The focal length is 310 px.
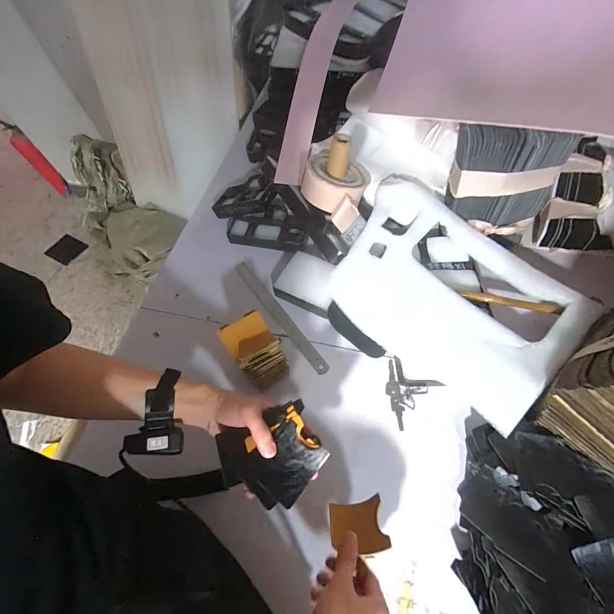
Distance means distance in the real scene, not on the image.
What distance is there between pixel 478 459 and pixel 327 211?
52.1cm

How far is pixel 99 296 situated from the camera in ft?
5.552

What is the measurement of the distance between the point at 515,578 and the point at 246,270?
0.676 m

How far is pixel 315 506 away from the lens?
0.485 m

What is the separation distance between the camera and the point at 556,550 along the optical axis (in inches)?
16.32

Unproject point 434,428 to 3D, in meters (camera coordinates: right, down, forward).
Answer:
(0.217, 0.206, 0.532)

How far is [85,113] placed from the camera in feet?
4.931

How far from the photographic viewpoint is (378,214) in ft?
2.079

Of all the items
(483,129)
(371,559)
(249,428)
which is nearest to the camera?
(249,428)

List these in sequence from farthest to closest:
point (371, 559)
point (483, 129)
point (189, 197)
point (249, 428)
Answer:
point (189, 197), point (483, 129), point (371, 559), point (249, 428)

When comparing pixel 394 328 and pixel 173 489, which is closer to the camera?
pixel 173 489

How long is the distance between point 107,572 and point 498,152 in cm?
74.5

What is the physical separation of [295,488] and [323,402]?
18.5 centimetres

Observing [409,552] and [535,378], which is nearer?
[409,552]

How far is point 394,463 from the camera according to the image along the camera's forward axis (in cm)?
50.5

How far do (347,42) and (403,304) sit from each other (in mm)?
667

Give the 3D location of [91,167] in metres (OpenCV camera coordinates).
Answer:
(-1.081, -0.701, 1.568)

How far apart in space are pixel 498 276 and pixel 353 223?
0.321 meters

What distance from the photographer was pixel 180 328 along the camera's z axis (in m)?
0.659

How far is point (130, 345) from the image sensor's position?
63.7 centimetres

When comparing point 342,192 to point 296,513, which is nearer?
point 296,513

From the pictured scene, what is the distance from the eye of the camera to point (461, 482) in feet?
1.614

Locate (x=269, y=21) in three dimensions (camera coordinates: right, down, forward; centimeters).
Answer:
(-12.6, -95.3, 104.4)
